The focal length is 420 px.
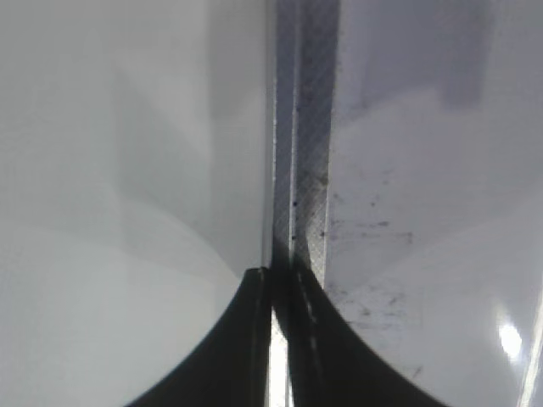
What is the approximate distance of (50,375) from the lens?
0.130 m

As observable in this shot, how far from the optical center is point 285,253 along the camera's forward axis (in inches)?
4.79

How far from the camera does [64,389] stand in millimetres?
132

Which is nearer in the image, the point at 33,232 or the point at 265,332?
the point at 265,332

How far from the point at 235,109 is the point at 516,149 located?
0.081m

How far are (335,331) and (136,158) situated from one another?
70 millimetres

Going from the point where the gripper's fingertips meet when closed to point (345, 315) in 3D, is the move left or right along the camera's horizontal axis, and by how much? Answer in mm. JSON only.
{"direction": "right", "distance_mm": 20}

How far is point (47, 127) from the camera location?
0.367 feet

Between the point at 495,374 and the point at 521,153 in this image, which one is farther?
the point at 495,374

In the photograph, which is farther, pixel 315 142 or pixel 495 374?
pixel 495 374

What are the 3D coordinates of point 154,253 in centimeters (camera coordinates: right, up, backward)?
(-3.4, -1.9, -12.4)

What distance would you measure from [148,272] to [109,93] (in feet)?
0.172

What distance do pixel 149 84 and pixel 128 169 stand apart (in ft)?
0.079

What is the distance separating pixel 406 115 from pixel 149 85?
70mm

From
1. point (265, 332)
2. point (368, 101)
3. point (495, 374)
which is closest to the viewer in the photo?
point (265, 332)

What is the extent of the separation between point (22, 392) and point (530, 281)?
163 millimetres

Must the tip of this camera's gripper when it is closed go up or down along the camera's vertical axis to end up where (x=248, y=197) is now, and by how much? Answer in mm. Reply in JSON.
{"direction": "up", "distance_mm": 33}

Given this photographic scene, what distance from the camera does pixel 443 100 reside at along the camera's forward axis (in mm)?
115

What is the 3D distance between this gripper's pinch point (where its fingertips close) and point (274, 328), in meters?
0.012

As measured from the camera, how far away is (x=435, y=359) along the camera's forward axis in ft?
0.453

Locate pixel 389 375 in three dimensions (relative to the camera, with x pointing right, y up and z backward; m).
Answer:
(0.019, -0.031, -0.069)

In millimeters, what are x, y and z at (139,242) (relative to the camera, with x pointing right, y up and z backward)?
(-39, -16, -122)

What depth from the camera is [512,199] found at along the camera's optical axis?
124 mm

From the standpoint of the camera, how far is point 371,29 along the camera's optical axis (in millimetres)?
109

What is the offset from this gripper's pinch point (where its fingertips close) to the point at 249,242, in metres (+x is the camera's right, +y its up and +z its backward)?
(-0.009, 0.019, -0.006)

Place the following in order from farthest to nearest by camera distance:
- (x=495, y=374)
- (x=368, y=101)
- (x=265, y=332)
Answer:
1. (x=495, y=374)
2. (x=368, y=101)
3. (x=265, y=332)

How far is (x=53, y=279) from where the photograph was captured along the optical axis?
12.3 cm
